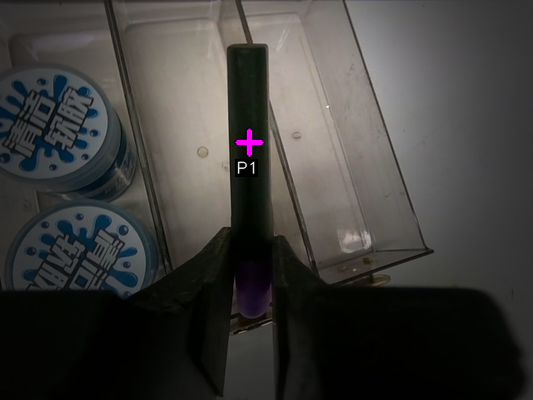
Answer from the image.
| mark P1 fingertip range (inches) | 2.0 |
